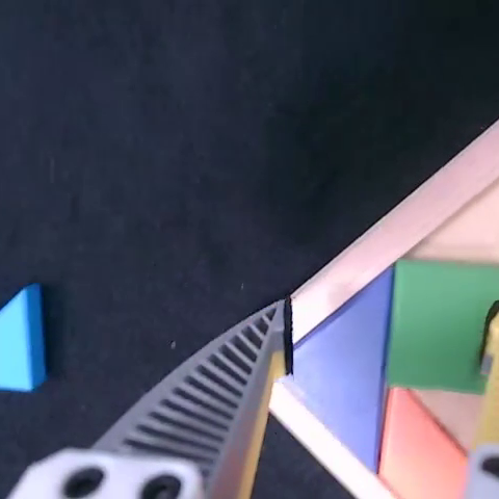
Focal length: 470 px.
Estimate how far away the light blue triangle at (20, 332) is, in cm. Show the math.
Physical span ≈ 3.3 cm
Edges: (20, 291), (20, 391)
Span in the image = 391 - 291 = 100 px
Distance from the camera = focal length · physical span / span in the image = 470 · 3.3 / 100 = 15.5 cm
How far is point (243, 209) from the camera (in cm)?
13.8
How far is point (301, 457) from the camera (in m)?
0.156
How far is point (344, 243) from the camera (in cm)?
13.6
